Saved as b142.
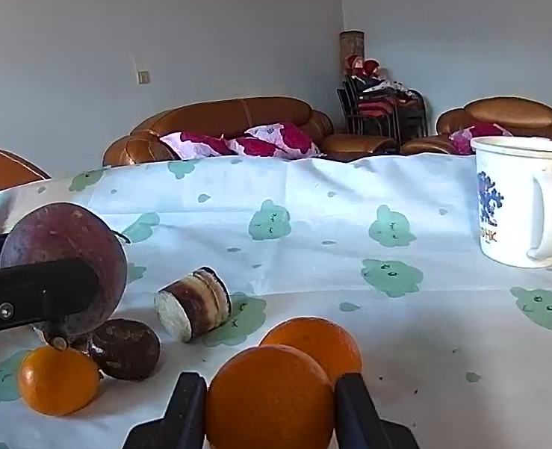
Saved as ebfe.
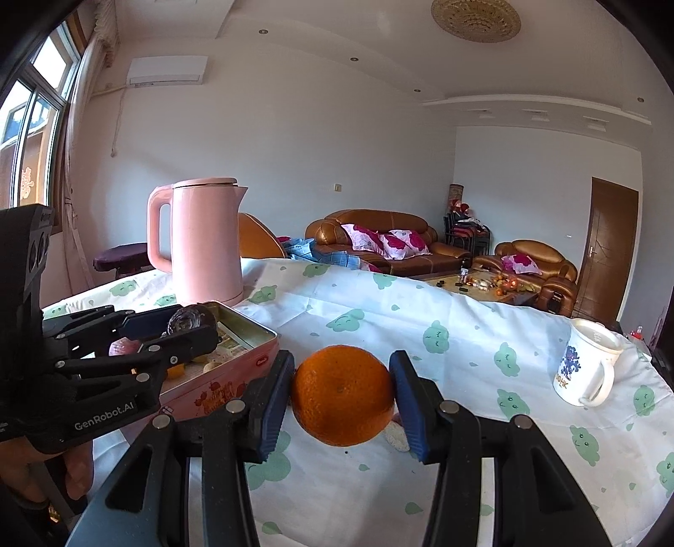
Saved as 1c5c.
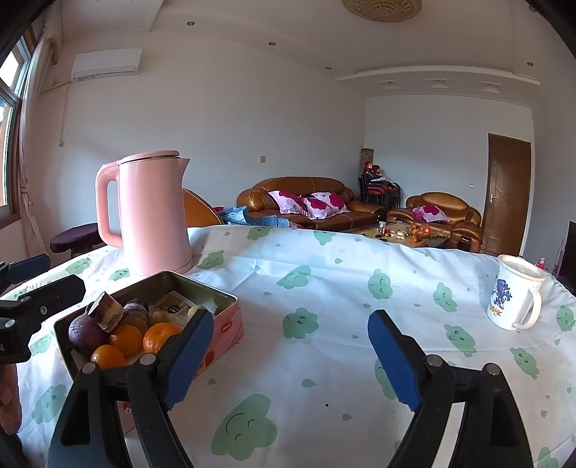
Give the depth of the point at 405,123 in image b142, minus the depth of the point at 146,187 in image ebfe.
234 centimeters
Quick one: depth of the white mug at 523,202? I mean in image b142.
32 centimeters
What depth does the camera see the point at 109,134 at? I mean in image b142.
285 centimeters
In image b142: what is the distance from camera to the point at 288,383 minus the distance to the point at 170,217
-39 centimeters
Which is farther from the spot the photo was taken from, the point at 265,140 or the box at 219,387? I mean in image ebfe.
the point at 265,140
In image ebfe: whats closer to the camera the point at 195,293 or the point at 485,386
the point at 485,386
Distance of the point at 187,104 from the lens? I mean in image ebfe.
165 centimeters
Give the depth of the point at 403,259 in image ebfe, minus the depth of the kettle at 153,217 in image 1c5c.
236 centimeters
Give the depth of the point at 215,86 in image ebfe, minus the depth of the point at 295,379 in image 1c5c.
154 centimeters
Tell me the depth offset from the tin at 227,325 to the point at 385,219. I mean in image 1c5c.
318 centimeters
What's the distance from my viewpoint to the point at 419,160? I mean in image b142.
48 centimeters
